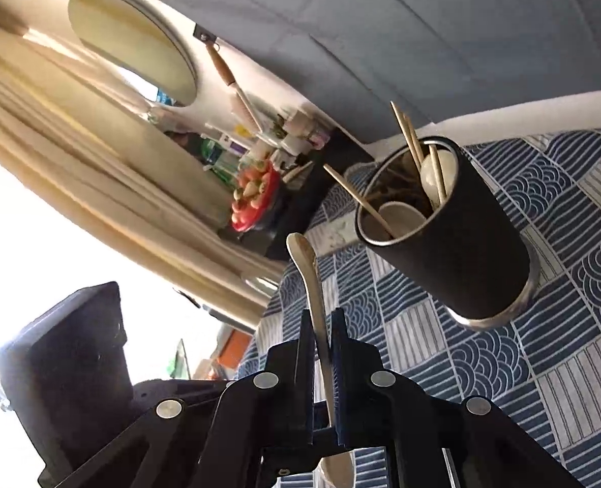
the surface at 478,224 observed depth: 19 cm
closer to viewer the surface at 468,218 vs the surface at 261,336: The surface at 468,218
the surface at 90,95 depth (from camera): 95 cm
the surface at 551,96 distance to camera: 29 cm
camera depth of the surface at 219,222: 121 cm
